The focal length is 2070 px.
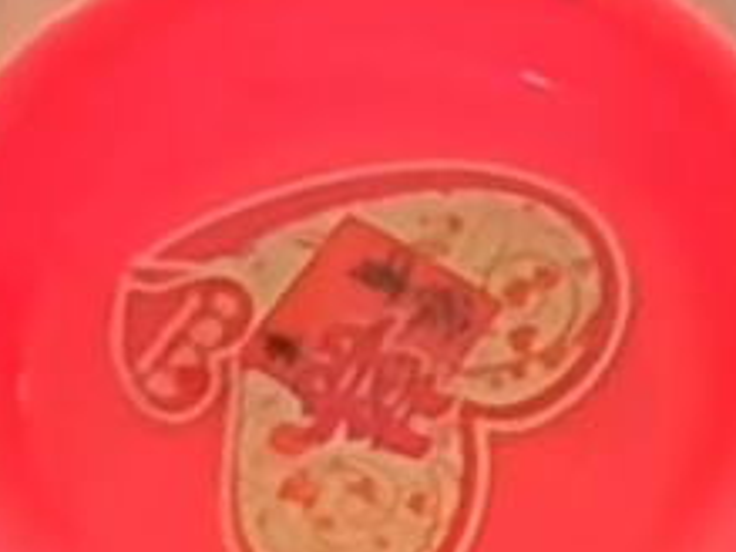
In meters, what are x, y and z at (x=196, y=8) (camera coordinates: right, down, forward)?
(-0.035, -0.055, 0.436)

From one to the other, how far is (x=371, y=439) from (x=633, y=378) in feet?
0.19

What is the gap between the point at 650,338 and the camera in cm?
43.8

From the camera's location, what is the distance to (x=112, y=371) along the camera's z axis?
44.2cm

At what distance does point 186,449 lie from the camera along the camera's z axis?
44.0cm

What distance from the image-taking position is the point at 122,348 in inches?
17.60

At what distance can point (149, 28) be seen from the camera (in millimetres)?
436

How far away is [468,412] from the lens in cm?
43.9

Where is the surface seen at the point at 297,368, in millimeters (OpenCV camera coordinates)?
(-15, 20, 448)

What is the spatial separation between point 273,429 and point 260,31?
0.274 feet

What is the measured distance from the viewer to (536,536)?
1.382ft

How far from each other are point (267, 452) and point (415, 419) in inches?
1.25

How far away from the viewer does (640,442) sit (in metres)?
0.42

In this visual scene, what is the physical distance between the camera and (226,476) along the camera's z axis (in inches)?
17.21

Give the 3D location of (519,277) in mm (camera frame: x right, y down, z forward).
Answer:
(33, 0, 451)

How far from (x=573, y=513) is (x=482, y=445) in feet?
0.08
